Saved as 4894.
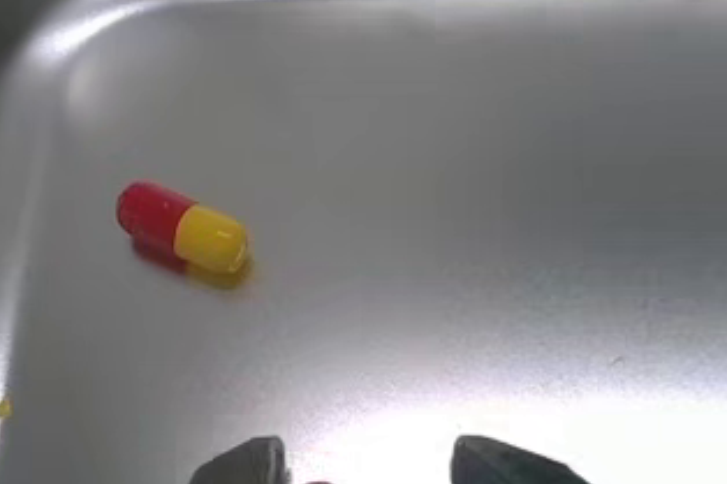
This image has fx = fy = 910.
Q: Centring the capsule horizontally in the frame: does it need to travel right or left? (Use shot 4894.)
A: Right
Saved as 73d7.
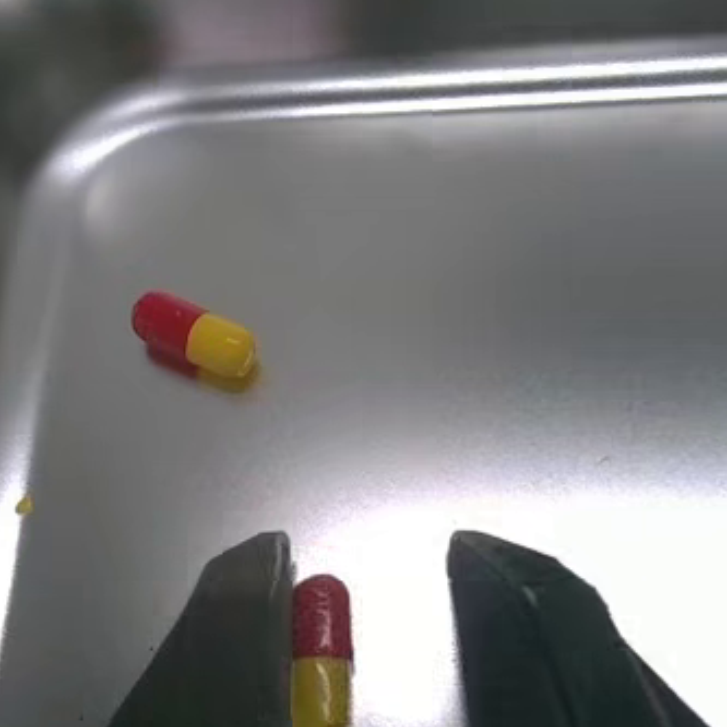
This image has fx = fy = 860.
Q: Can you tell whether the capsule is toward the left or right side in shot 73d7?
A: Left
